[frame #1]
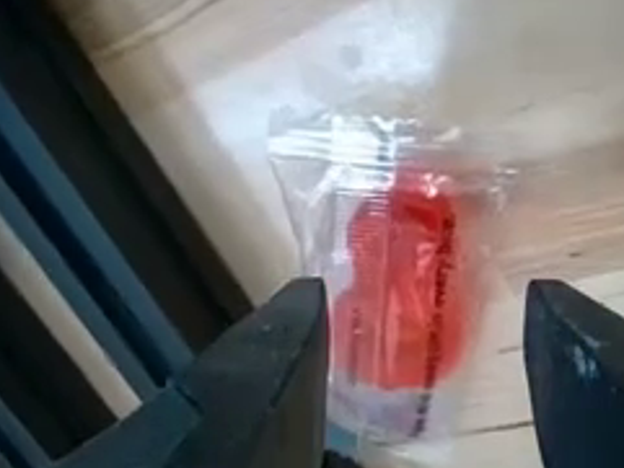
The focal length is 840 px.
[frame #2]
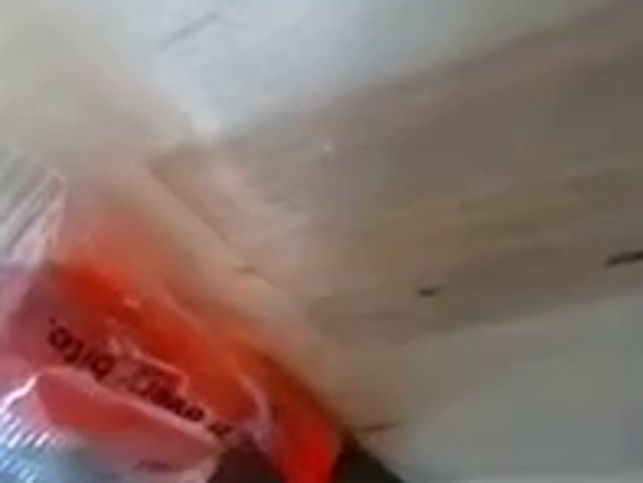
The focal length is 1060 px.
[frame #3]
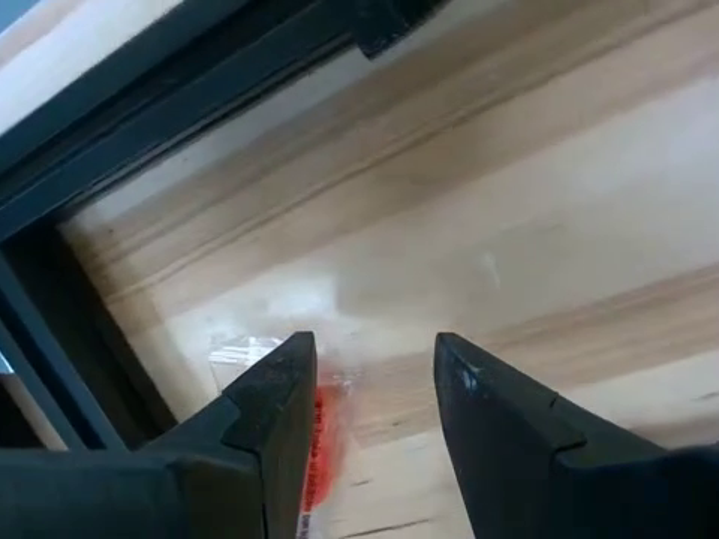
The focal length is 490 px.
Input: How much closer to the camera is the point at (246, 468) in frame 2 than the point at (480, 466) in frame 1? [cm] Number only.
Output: 7.6
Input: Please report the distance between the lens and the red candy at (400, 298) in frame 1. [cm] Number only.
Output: 14.5
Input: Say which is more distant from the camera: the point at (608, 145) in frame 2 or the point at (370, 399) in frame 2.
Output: point at (370, 399) in frame 2
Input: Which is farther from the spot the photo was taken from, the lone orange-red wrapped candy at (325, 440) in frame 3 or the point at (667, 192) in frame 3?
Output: lone orange-red wrapped candy at (325, 440) in frame 3
